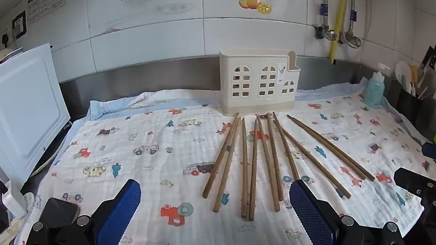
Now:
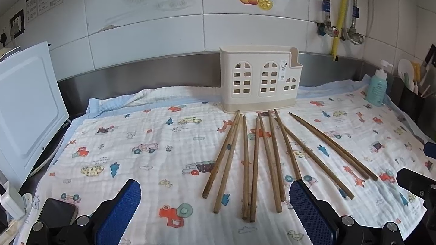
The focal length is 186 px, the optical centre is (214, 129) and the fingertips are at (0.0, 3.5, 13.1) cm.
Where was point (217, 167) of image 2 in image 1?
[217, 167]
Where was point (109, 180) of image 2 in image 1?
[111, 180]
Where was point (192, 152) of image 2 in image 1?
[192, 153]
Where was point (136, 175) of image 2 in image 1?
[138, 175]
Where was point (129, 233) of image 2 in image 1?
[131, 231]
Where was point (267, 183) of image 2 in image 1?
[266, 183]
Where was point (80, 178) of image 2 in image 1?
[82, 178]
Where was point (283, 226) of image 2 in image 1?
[281, 225]
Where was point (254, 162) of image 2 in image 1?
[253, 163]
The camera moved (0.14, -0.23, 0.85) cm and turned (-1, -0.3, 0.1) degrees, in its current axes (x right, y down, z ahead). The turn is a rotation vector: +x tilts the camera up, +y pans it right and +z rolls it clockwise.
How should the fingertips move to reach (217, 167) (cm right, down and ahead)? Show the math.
Same point in image 1: (217, 167)
Lens distortion: small
Corrected for the turn = (217, 167) rotated by (1, 0.3, -0.1) degrees = (218, 164)
Parallax in y = 164 - 167 = -3 px, too small to triangulate
Estimated depth ~ 28.0 cm
Right of the camera = (x - centre x) * depth / focal length = (217 - 214) * 28.0 / 186 = 0.5 cm
Down from the camera = (y - centre y) * depth / focal length = (167 - 129) * 28.0 / 186 = 5.7 cm
From the fingertips = (right, down, depth) - fingertips = (0.5, 5.7, 28.0) - (0.0, 3.5, 13.1) = (0.5, 2.2, 14.9) cm
If I closed now, would that point be between the fingertips? no
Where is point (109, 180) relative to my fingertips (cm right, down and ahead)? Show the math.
Same point in image 1: (111, 180)
Lens distortion: too large to triangulate
Estimated depth ~ 25.8 cm
Right of the camera ~ -17.0 cm
Down from the camera ~ 8.3 cm
From the fingertips = (right, down, depth) - fingertips = (-17.0, 8.3, 25.8) - (0.0, 3.5, 13.1) = (-17.0, 4.8, 12.7) cm
If I closed now, would that point be between the fingertips? no
